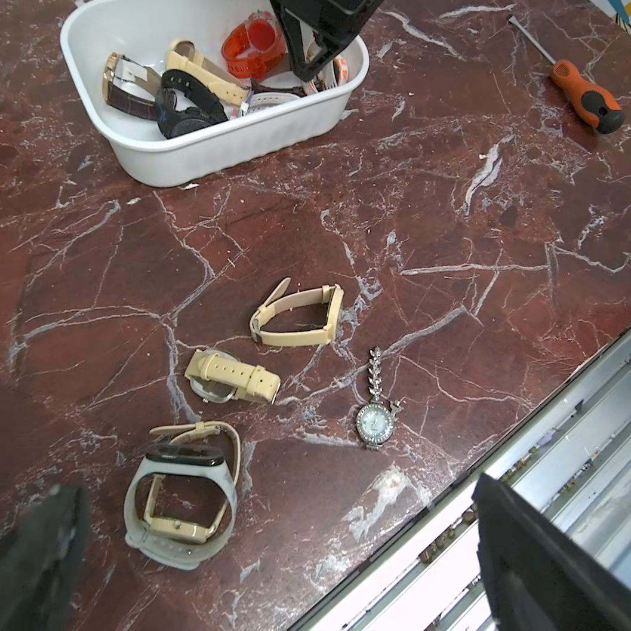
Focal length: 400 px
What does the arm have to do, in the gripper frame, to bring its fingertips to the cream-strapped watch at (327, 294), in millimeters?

36 millimetres right; 67 millimetres down; 208 millimetres forward

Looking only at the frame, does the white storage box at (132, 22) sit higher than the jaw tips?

Yes

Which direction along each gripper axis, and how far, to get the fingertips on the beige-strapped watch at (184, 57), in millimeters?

89 millimetres left; 86 millimetres up; 348 millimetres forward

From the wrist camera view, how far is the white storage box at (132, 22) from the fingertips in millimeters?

402 millimetres

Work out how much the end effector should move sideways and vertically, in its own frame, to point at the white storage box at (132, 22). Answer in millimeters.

136 millimetres left; 112 millimetres up

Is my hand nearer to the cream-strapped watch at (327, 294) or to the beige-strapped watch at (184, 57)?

The cream-strapped watch

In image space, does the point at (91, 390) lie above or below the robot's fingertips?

Above

